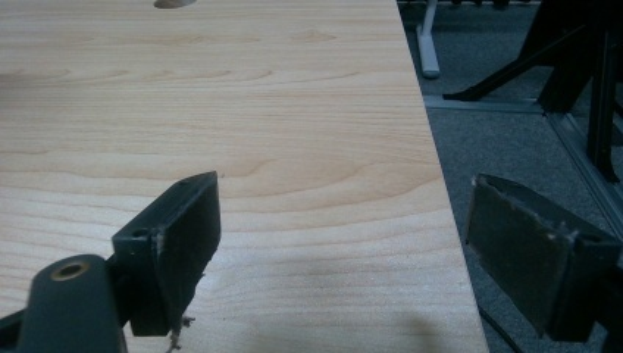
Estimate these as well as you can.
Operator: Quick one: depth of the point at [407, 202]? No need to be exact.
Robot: 16 cm
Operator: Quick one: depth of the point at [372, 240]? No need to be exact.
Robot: 15 cm
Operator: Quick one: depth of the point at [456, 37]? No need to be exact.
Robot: 183 cm
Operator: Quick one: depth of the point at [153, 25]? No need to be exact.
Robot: 33 cm
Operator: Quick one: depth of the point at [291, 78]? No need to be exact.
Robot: 25 cm
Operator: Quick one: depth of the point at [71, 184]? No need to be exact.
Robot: 18 cm
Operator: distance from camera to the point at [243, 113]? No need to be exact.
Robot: 22 cm
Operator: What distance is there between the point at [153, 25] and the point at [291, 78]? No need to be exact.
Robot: 19 cm
